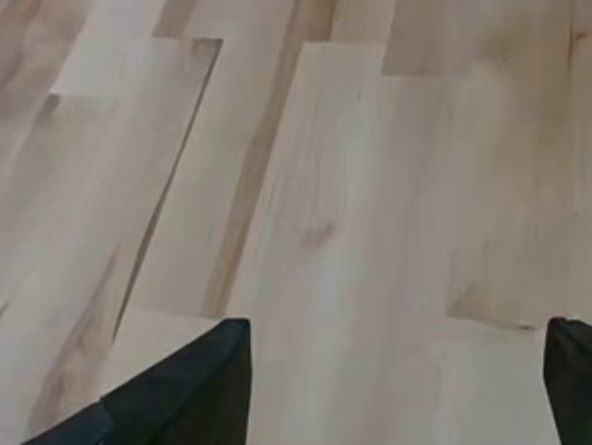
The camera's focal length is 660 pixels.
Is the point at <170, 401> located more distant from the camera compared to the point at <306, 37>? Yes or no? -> no
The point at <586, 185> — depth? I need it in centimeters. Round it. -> about 27 centimetres
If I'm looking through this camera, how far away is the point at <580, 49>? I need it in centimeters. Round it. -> about 30 centimetres
